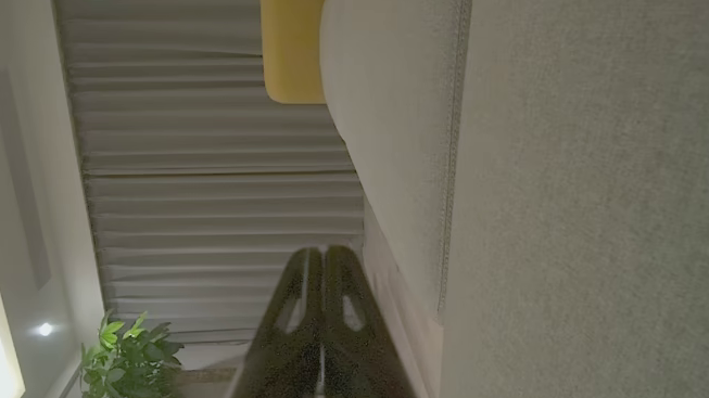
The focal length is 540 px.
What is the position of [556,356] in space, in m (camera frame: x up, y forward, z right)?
(-0.070, 0.242, 0.090)

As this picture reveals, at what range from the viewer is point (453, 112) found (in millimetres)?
583

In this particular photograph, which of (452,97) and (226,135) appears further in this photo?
(226,135)

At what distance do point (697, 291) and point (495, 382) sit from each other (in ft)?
0.55

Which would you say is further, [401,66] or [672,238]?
[401,66]

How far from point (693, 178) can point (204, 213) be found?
12.805 ft

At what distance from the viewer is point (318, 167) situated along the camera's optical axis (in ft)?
12.70

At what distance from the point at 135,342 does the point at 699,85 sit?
3.68 metres

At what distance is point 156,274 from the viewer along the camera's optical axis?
3974 mm

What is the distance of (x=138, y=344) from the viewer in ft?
11.04

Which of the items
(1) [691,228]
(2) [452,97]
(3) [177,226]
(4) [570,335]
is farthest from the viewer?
(3) [177,226]

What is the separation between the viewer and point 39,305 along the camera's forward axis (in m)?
3.62

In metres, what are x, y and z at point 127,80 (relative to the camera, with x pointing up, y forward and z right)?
(0.801, 3.553, -1.535)

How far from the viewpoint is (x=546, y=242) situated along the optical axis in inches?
9.97

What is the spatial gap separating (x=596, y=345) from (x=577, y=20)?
13.3cm

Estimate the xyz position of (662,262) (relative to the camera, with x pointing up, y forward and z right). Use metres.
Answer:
(-0.021, 0.179, 0.100)

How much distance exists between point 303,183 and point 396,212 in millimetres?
3172

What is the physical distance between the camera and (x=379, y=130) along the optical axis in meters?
0.84

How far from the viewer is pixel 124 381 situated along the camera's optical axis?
10.524ft

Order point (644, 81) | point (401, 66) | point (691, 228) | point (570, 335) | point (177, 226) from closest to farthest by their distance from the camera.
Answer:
1. point (691, 228)
2. point (644, 81)
3. point (570, 335)
4. point (401, 66)
5. point (177, 226)

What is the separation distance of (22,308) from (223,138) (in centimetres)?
176.9

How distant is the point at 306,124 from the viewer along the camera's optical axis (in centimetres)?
376.9

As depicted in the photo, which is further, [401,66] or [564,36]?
[401,66]
